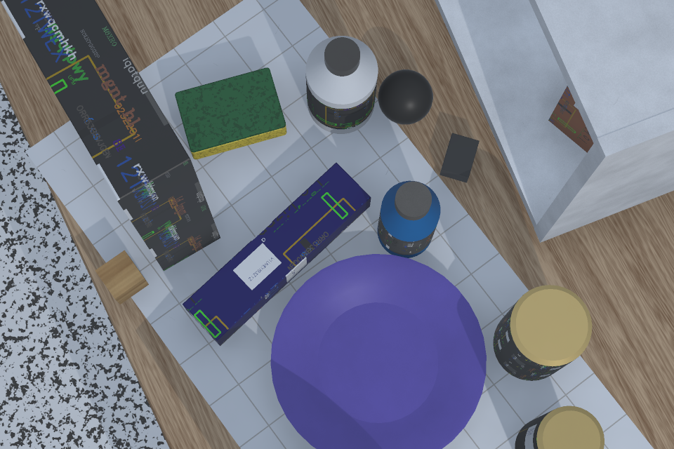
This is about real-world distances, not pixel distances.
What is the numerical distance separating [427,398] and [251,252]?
20.2 centimetres

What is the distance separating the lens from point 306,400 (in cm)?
116.3

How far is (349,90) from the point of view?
1132 millimetres

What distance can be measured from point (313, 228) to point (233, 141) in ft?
0.36

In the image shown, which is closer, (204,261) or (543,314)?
(543,314)

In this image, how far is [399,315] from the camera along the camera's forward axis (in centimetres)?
118.8

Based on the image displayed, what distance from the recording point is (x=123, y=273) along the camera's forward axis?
1.17 metres

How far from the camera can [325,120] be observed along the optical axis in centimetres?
119.8

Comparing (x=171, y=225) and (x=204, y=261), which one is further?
(x=204, y=261)

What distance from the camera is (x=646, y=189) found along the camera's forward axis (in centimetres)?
114.4

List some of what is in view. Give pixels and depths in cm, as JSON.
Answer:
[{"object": "sponge", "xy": [231, 113], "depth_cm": 120.0}, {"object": "plate", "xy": [378, 356], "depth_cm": 118.0}]

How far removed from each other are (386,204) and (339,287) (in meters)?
0.11

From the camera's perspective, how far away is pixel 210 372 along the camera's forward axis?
46.46 inches

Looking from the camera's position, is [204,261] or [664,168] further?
[204,261]

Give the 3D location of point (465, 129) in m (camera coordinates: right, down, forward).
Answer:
(0.118, -0.088, 1.231)

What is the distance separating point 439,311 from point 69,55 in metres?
0.41

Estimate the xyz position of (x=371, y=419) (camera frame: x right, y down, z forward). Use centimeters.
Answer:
(3.0, 17.1, 116.8)

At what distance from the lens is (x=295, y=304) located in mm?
1173
